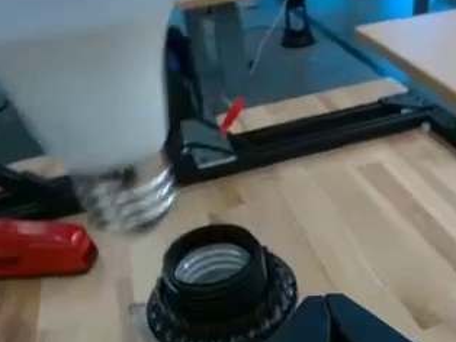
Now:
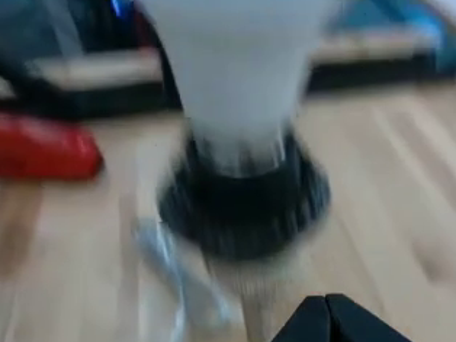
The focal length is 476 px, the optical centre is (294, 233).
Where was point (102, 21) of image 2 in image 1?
hidden
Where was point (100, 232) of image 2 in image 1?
[100, 319]
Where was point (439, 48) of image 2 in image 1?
[401, 97]
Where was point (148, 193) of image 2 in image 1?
[142, 274]
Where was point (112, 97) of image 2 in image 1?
hidden
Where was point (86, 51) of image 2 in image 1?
hidden
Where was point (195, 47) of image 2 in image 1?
moved
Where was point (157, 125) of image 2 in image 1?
hidden
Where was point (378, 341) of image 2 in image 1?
on the gripper
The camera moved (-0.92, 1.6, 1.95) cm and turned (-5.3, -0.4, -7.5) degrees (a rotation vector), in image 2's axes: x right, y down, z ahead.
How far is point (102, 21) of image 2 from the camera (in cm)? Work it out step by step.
Same point in image 1: hidden, so can't triangulate
Depth by eye ≈ 207.0 cm
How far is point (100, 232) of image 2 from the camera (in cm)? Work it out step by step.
Same point in image 1: (100, 319)
Lens distortion: small
With the camera's turn undone = (100, 319) rotated by (5.3, 0.4, 7.5) degrees = (99, 249)
Shift in y = 249 - 232 = 17 px
Pixels from centre = 249 - 233 = 16 px
Depth = (focal length · move down - pixels from centre · move ahead) / shift = (476 · 1.6 - 16 · 1.95) / 17 = (761.6 - 31.2) / 17 = 730.4 / 17 = 43.0 cm
